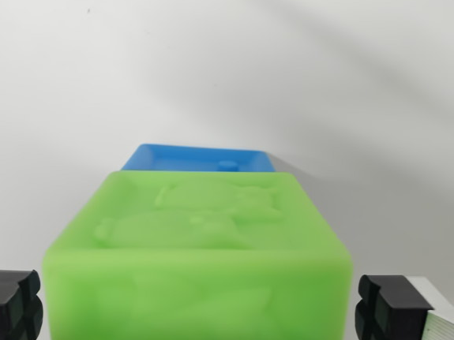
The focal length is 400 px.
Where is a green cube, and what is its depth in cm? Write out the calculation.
Location: (179, 268)
Opposite edges: (43, 269), (350, 269)
Apparent size = 350 − 43 = 307 px
Real size ≈ 5.4 cm
Depth = focal length × real size / apparent size = 400 × 5.4 / 307 = 7.0 cm
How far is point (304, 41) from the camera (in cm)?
15.4
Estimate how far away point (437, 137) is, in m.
0.164
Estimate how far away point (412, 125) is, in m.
0.163
